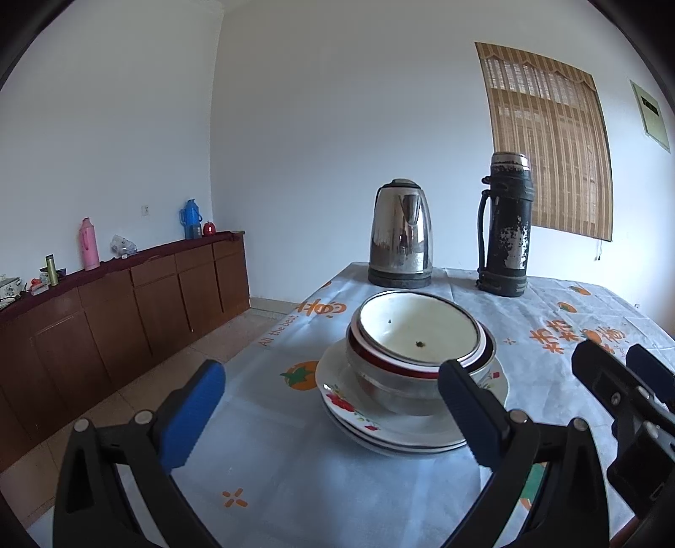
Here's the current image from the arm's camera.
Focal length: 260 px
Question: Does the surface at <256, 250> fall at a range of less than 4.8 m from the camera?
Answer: Yep.

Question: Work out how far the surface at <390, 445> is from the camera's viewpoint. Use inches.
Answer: Around 5.7 in.

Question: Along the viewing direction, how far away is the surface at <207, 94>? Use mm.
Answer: Around 1954 mm.

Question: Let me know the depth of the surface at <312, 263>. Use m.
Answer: Around 2.176 m.

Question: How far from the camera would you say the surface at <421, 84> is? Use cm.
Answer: Around 136.9 cm.

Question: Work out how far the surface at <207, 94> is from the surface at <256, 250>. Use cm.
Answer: Around 188.5 cm.

